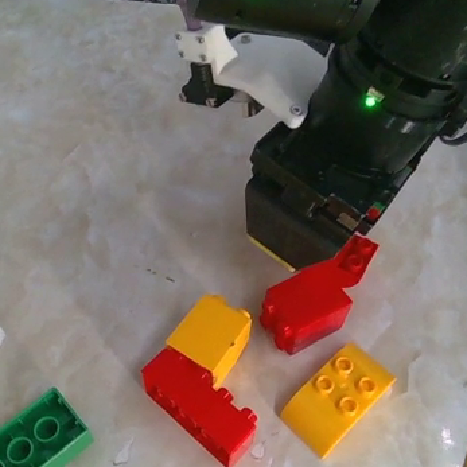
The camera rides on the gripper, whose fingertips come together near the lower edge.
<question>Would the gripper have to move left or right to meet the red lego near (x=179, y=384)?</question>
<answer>left</answer>
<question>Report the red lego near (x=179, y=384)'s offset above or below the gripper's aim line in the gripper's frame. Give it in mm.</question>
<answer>103 millimeters down</answer>
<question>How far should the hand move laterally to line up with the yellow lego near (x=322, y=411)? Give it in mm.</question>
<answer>64 millimeters right</answer>
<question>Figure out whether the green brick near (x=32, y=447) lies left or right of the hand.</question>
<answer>left</answer>
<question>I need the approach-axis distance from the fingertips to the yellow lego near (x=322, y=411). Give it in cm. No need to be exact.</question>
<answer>15 centimeters</answer>
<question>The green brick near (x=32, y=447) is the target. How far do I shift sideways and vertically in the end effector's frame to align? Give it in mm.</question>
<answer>84 millimeters left / 126 millimeters down</answer>
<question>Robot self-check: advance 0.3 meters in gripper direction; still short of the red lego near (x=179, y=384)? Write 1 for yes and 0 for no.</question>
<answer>0</answer>
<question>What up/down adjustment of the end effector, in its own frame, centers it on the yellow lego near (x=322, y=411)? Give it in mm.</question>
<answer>118 millimeters down</answer>
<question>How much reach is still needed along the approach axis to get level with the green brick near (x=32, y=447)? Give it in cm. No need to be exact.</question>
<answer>13 centimeters</answer>
